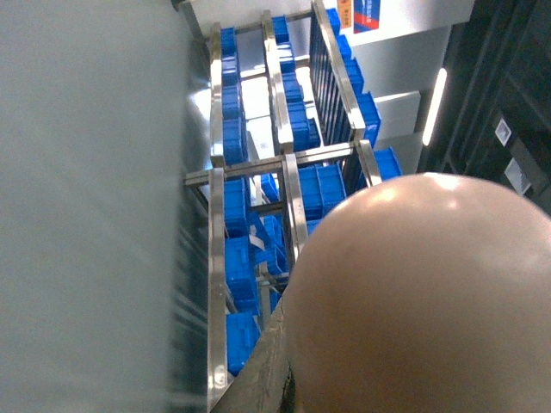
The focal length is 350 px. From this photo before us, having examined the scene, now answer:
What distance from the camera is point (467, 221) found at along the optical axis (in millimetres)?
69

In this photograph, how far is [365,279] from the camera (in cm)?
6.8

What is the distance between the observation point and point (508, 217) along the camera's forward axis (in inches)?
2.72

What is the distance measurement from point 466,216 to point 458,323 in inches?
0.86

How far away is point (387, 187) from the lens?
0.08 meters

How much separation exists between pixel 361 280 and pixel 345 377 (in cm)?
1.9

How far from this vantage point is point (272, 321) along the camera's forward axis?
10.8 cm

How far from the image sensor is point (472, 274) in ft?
0.21

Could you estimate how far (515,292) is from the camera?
0.201ft

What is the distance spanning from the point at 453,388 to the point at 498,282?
0.02 meters

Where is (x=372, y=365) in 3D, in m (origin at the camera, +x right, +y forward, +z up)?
(0.017, 0.064, -0.028)

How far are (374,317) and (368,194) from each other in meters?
0.03

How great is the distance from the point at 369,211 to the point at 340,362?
3.2 centimetres

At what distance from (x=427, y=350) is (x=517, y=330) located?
1.6 cm

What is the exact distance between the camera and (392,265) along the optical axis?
6.7 cm

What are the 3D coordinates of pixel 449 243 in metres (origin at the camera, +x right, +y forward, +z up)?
(0.032, 0.067, -0.006)

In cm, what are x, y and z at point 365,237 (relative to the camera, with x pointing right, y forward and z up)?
(1.7, 7.2, -0.5)

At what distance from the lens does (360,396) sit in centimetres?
6.5
